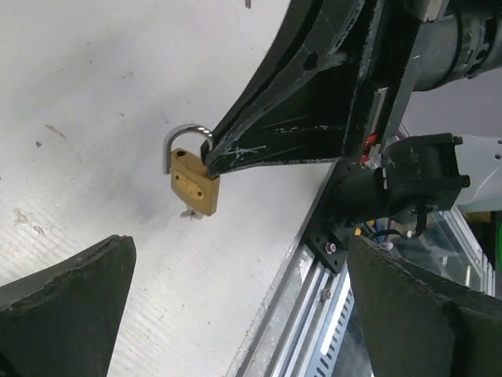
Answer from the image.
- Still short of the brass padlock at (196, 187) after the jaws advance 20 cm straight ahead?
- Nope.
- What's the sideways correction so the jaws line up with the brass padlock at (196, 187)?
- Left: 2.7 cm.
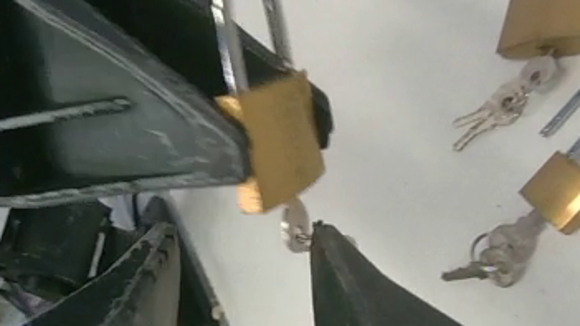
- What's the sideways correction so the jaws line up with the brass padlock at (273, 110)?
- Right: 0.7 cm.
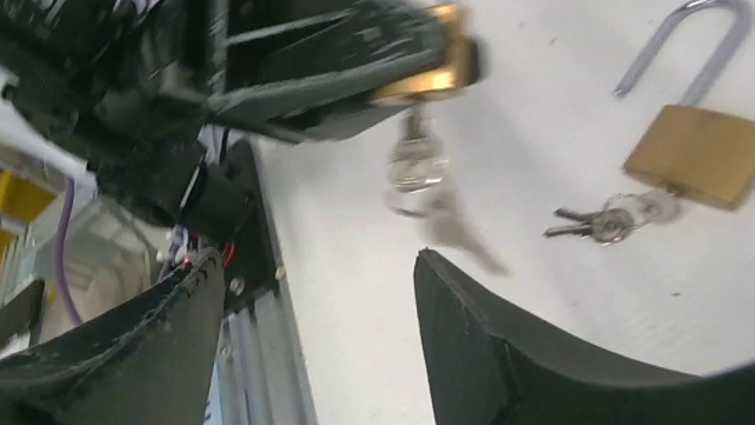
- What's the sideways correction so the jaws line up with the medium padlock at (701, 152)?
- Right: 19.5 cm.
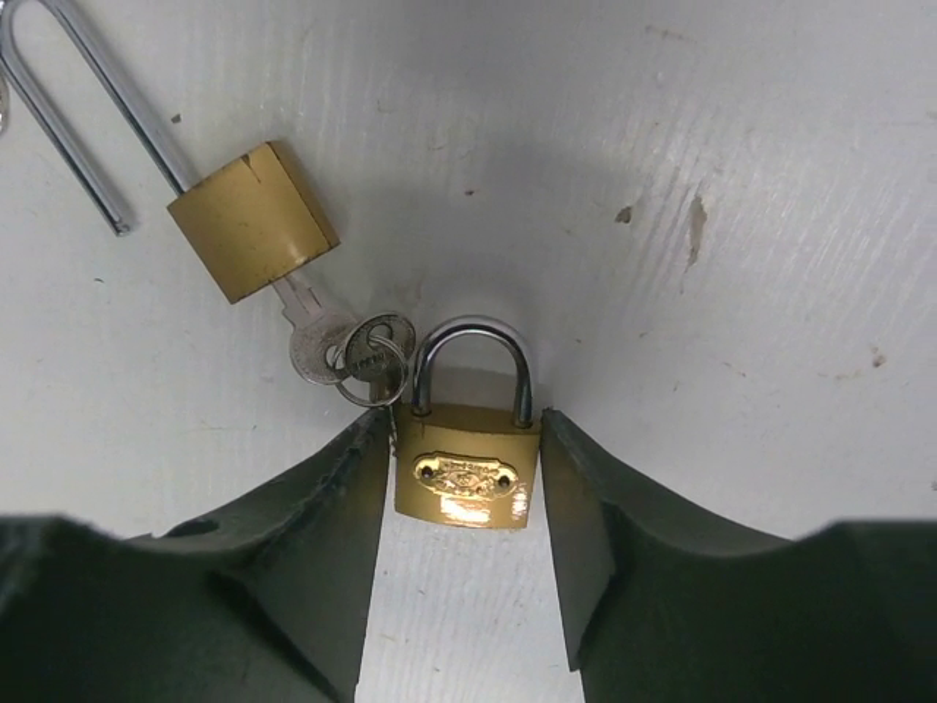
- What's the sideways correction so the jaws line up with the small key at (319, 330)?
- Left: 3.7 cm.
